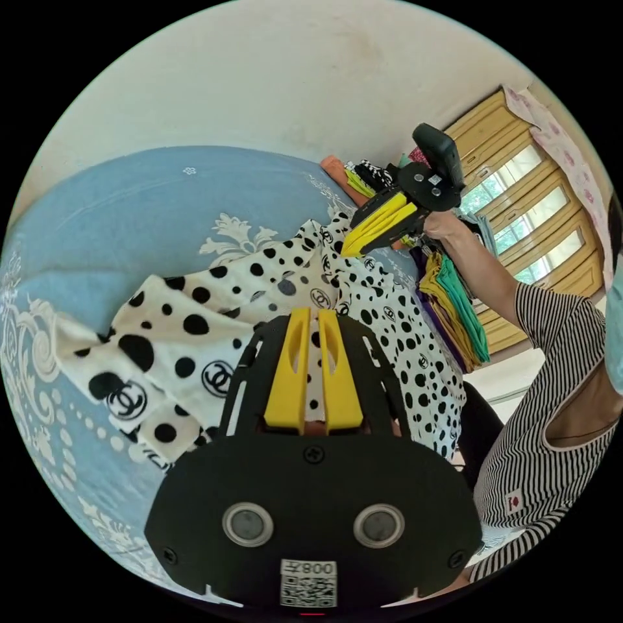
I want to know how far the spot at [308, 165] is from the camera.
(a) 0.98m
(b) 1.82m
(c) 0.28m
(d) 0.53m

(d)

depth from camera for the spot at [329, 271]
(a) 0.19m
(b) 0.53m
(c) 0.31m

(c)

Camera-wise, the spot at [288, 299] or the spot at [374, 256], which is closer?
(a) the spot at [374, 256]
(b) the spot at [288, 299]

(b)

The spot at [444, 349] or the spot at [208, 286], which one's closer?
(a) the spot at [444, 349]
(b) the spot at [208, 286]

(b)

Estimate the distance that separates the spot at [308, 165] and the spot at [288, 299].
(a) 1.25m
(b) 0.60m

(b)

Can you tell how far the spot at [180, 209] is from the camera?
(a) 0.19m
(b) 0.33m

(a)

